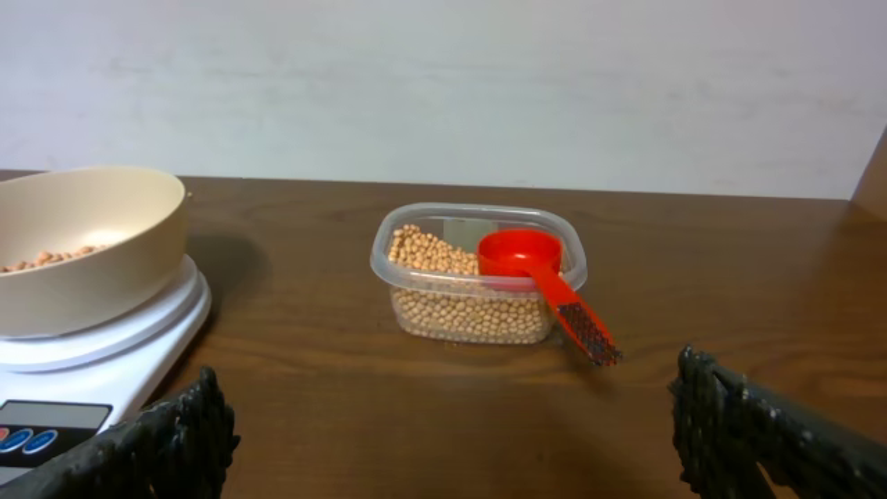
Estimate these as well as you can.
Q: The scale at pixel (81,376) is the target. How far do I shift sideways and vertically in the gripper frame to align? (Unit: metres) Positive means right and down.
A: -0.232, 0.124
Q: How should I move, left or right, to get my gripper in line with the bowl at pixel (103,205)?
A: left
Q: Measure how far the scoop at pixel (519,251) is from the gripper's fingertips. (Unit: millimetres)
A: 278
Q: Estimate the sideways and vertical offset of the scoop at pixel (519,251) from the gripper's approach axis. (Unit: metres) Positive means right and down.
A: 0.062, 0.083
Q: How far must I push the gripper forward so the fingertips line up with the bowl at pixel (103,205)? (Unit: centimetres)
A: 28.7
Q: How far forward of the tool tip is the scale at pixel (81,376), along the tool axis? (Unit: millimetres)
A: 153
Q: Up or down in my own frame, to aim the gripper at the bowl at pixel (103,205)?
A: down
